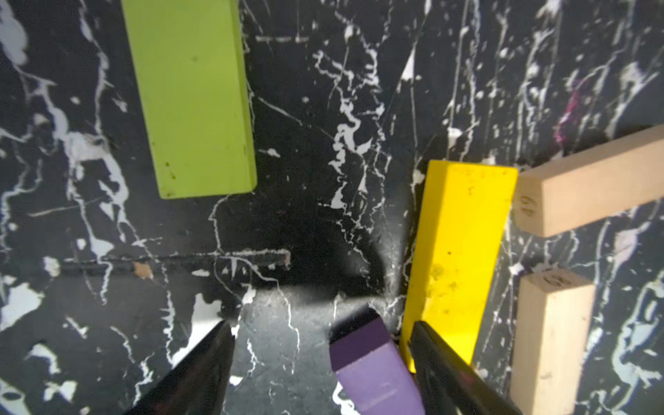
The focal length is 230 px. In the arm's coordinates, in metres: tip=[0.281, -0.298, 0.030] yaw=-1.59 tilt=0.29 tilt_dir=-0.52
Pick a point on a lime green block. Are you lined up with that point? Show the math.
Lime green block: at (185, 40)
Where the gripper would land: (320, 310)
Error right in the picture ≈ -0.042 m
Error up in the picture ≈ 0.099 m
Picture right, in the arm's axes = (cos(yaw), sin(yaw)) = (cos(-1.59), sin(-1.59)) = (-0.019, -1.000)
Picture up, in the arm's axes = (-sin(yaw), cos(yaw)) = (1.000, -0.019)
Move = error right · picture right + error up · picture up = -0.042 · (-0.019, -1.000) + 0.099 · (1.000, -0.019) = (0.100, 0.040) m
Target = tip + move = (0.281, -0.298) + (0.100, 0.040) = (0.381, -0.258) m
Distance to move = √(0.100² + 0.040²) = 0.108 m
Lined up (within 0.02 m)? 0.108 ≥ 0.02, so no
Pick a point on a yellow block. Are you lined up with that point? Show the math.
Yellow block: at (467, 201)
Where the gripper would land: (320, 310)
Error right in the picture ≈ 0.054 m
Error up in the picture ≈ 0.051 m
Picture right, in the arm's axes = (cos(yaw), sin(yaw)) = (cos(-1.59), sin(-1.59)) = (-0.019, -1.000)
Picture up, in the arm's axes = (-sin(yaw), cos(yaw)) = (1.000, -0.019)
Move = error right · picture right + error up · picture up = 0.054 · (-0.019, -1.000) + 0.051 · (1.000, -0.019) = (0.050, -0.055) m
Target = tip + move = (0.281, -0.298) + (0.050, -0.055) = (0.331, -0.353) m
Distance to move = √(0.050² + (-0.055)²) = 0.074 m
Lined up (within 0.02 m)? 0.074 ≥ 0.02, so no
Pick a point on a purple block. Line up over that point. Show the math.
Purple block: at (370, 369)
Where the gripper would land: (320, 310)
Error right in the picture ≈ 0.019 m
Error up in the picture ≈ -0.020 m
Picture right, in the arm's axes = (cos(yaw), sin(yaw)) = (cos(-1.59), sin(-1.59)) = (-0.019, -1.000)
Picture up, in the arm's axes = (-sin(yaw), cos(yaw)) = (1.000, -0.019)
Move = error right · picture right + error up · picture up = 0.019 · (-0.019, -1.000) + (-0.020) · (1.000, -0.019) = (-0.020, -0.019) m
Target = tip + move = (0.281, -0.298) + (-0.020, -0.019) = (0.261, -0.317) m
Distance to move = √((-0.020)² + (-0.019)²) = 0.028 m
Lined up before moving (within 0.02 m)? 0.028 ≥ 0.02, so no
